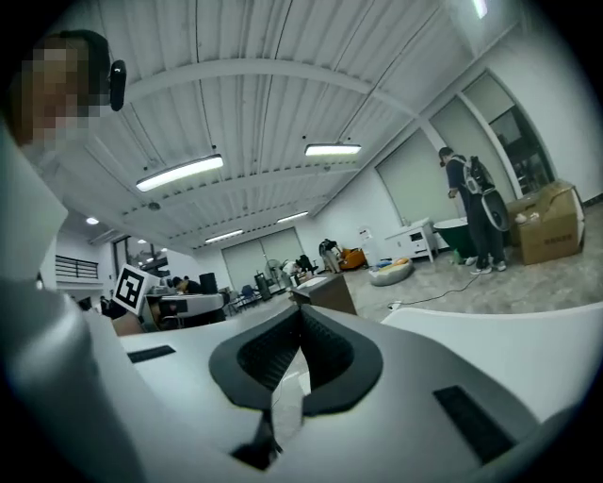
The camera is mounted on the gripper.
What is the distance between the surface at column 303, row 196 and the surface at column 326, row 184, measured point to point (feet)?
2.7 ft
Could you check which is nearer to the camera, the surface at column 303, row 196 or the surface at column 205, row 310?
the surface at column 205, row 310
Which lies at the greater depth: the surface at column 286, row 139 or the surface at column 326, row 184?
the surface at column 326, row 184
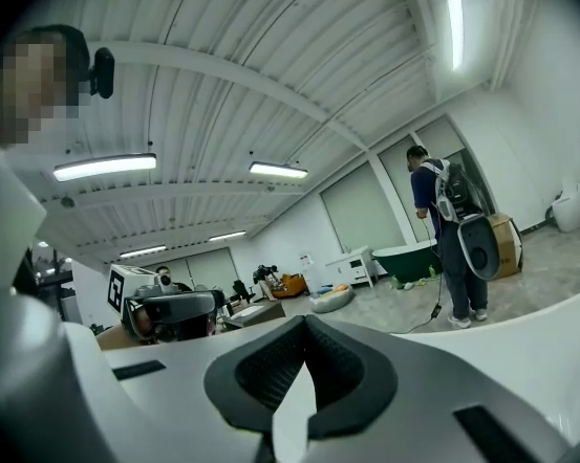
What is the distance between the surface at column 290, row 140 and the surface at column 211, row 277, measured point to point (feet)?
14.6 ft
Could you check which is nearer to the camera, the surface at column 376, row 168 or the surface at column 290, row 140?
the surface at column 290, row 140
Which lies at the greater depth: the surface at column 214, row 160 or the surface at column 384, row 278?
the surface at column 384, row 278
